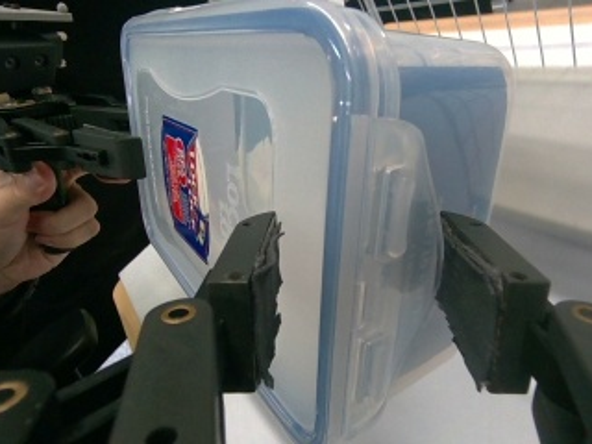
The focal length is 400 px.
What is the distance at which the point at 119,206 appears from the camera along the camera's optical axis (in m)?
1.274

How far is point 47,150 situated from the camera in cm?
22.6

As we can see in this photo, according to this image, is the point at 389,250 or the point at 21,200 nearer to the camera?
the point at 389,250

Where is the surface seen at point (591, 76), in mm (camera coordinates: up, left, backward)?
(114, -232, -298)

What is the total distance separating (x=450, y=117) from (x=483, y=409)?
0.181 metres

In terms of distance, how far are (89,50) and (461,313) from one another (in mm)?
1253

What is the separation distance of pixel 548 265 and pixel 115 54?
1.198m

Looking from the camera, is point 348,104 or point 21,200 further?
point 21,200

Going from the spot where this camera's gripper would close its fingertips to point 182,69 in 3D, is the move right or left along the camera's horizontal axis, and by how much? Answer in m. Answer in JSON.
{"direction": "left", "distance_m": 0.067}

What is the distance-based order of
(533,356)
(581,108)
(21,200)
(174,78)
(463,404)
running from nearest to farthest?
(533,356)
(174,78)
(463,404)
(21,200)
(581,108)

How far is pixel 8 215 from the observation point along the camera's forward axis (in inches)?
10.12

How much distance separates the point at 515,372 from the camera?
0.073m

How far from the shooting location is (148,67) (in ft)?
0.706

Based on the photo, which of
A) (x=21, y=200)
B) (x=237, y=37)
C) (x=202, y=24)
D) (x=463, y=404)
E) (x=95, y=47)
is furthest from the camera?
(x=95, y=47)

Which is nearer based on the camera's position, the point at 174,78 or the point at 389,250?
the point at 389,250

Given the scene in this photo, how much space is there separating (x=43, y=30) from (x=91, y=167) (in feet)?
0.375

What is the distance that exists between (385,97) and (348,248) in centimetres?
3.3

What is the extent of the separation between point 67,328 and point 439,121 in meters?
0.488

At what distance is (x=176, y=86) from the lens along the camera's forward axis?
192 mm

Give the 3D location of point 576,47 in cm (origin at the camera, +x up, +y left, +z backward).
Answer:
(15.8, -25.2, -34.2)

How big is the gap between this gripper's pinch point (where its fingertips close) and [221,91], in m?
0.081

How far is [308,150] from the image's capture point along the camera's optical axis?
0.307 feet

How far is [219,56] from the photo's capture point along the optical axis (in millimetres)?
142

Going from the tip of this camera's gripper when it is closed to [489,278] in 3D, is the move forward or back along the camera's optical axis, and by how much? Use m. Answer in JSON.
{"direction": "back", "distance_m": 0.037}

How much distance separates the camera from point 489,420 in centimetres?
20.7

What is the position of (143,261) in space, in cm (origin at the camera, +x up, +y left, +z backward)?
(-5.1, 19.5, -53.2)

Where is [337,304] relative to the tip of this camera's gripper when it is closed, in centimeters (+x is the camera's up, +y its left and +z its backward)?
(-1.3, 0.7, 1.9)
